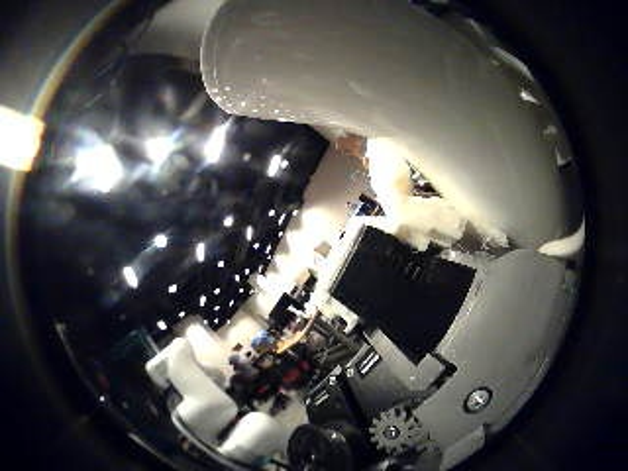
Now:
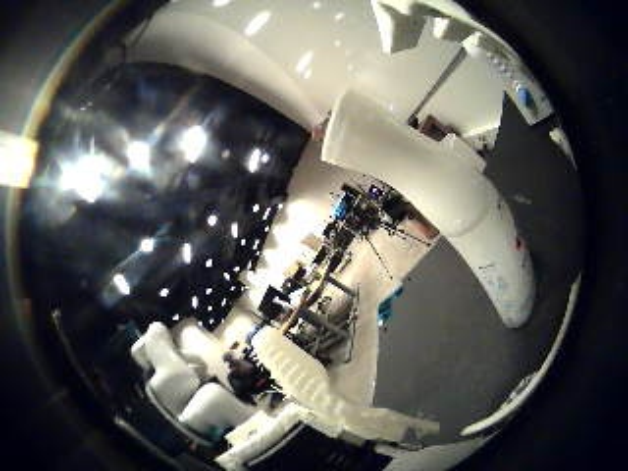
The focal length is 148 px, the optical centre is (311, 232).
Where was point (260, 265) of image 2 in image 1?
[270, 270]
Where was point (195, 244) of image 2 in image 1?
[209, 244]
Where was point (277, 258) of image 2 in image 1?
[288, 264]
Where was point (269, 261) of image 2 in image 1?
[280, 267]
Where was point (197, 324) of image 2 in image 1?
[202, 323]
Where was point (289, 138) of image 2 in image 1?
[309, 145]
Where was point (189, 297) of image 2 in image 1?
[197, 295]
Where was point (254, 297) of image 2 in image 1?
[261, 301]
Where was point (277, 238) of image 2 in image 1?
[290, 244]
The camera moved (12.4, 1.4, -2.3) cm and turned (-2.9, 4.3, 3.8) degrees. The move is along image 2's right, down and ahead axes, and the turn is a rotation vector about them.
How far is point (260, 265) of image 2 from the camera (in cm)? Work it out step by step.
Match in image 1: (270, 270)
Lens distortion: small
Without the rotation = (270, 270) rotated by (2.9, -4.3, -3.8) degrees = (261, 266)
Parallax in x = 261 - 260 = 1 px, too small to triangulate
Depth ≈ 749.1 cm
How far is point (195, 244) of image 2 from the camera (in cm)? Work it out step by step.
Match in image 1: (209, 244)
Lens distortion: too large to triangulate
Depth ≈ 366.2 cm
